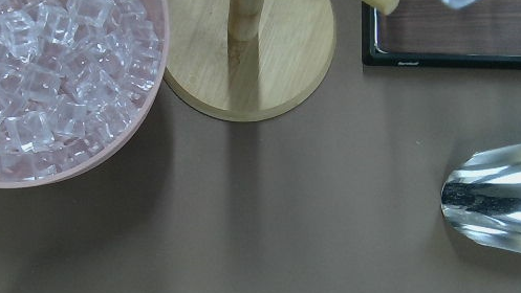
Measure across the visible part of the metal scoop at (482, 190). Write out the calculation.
Physical size ≈ 7.1 cm
Endpoints: (482, 152), (482, 245)
Size in the image = 245 − 152 = 93 px
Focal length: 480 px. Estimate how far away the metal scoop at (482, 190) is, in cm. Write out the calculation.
Distance from the camera = focal length × physical size / size in the image = 480 × 7.1 / 93 = 36.6 cm
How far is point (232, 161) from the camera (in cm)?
39.5
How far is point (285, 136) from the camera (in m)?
0.396
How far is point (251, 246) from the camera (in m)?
0.387
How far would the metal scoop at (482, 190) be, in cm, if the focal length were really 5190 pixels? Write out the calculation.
Distance from the camera = focal length × physical size / size in the image = 5190 × 7.1 / 93 = 396.2 cm
